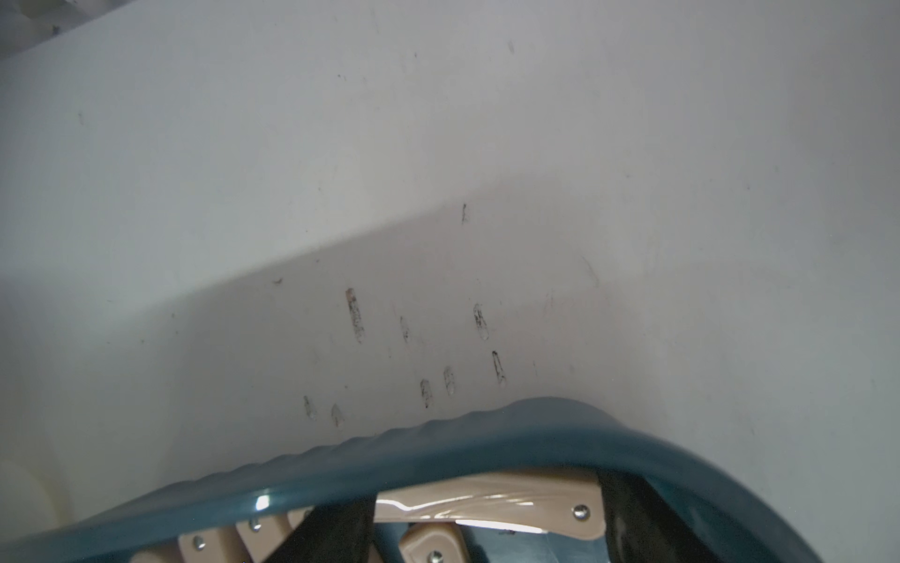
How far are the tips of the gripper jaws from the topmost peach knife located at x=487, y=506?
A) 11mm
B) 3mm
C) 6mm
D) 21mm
D)
